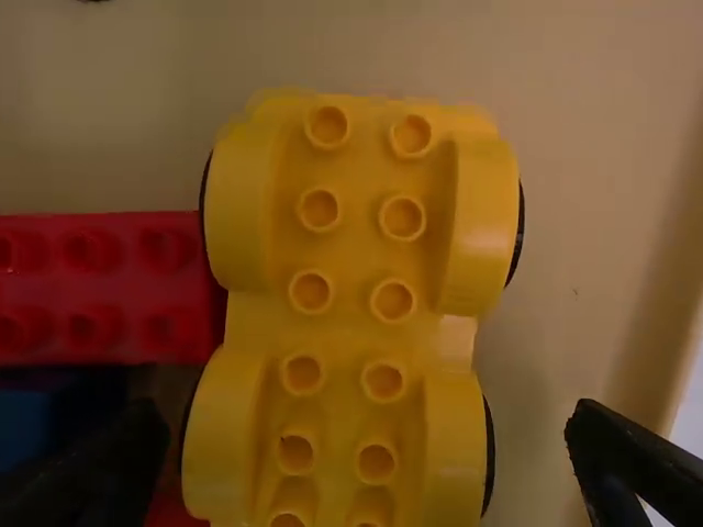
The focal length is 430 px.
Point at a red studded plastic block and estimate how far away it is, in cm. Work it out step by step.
Position in the image: (100, 289)
Opposite edges: (112, 213), (113, 362)
Span in the image = sqrt((113 - 112)^2 + (362 - 213)^2) = 149 px
True span: about 3.1 cm
Distance = focal length * true span / span in the image = 430 * 3.1 / 149 = 8.9 cm
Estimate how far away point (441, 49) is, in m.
0.10
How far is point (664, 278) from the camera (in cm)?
10.1
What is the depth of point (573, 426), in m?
0.09
